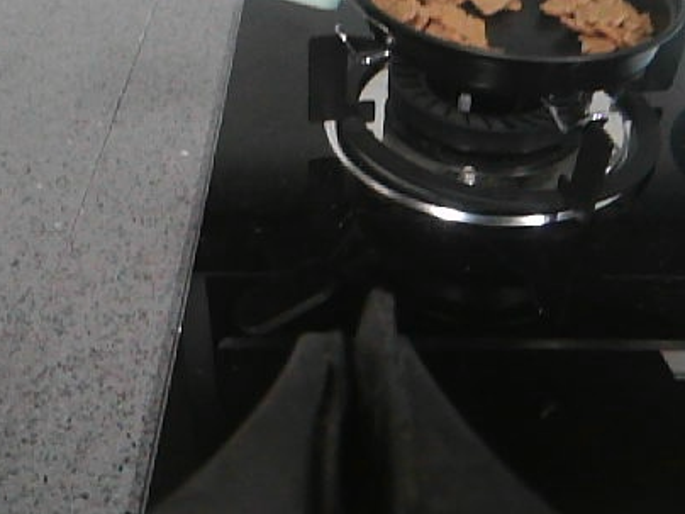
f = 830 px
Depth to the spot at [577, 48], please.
39.7 cm
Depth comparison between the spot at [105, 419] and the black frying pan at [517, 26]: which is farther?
the black frying pan at [517, 26]
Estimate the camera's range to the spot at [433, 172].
40.8 cm
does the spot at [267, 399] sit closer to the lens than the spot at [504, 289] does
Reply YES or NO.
YES
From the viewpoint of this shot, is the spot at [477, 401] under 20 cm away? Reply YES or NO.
NO
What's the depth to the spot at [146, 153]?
44.8 cm
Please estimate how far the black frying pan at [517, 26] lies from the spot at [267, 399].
35.5 cm
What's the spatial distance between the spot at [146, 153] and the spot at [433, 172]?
15.6 cm
